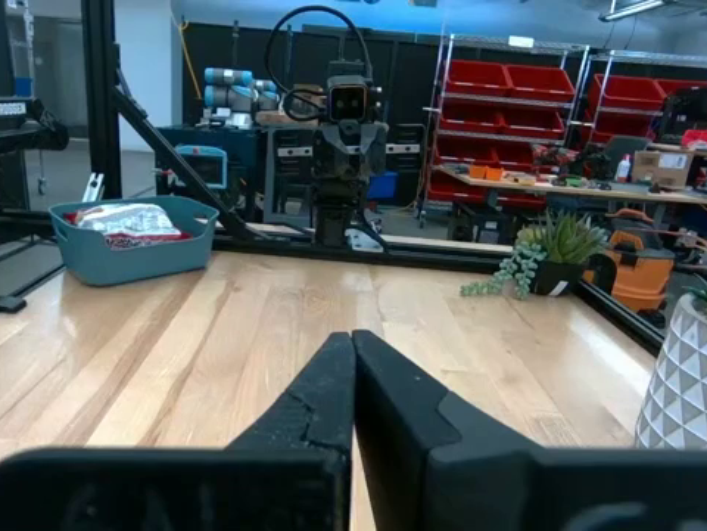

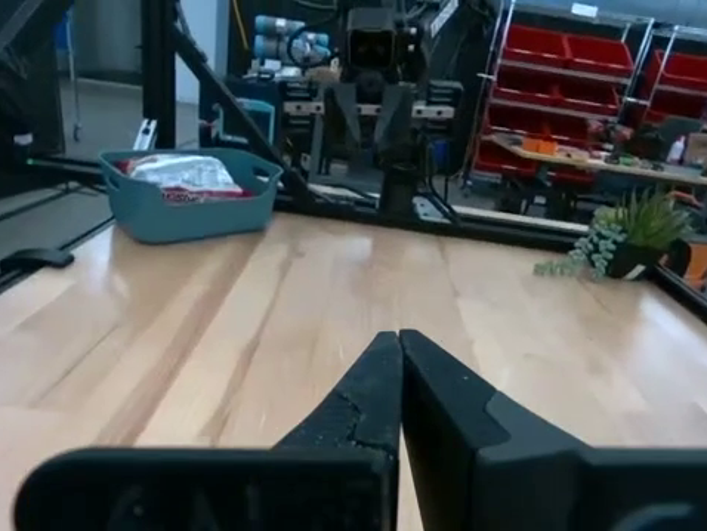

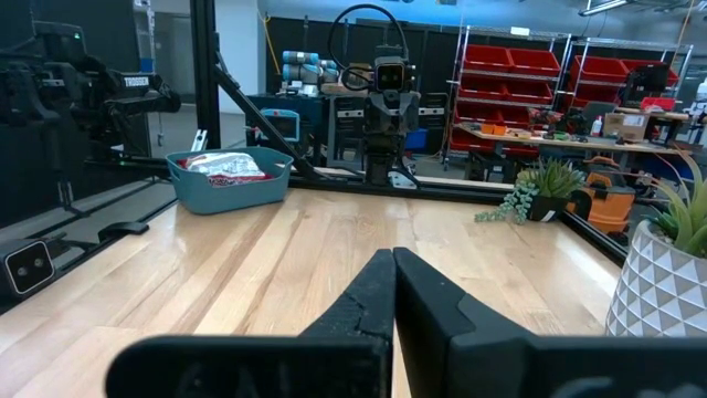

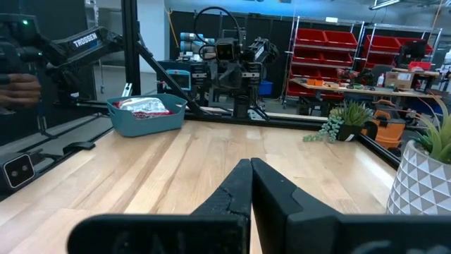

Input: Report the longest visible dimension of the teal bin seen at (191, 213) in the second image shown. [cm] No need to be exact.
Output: 20 cm
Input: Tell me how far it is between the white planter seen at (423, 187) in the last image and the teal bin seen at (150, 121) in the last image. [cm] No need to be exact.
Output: 56 cm
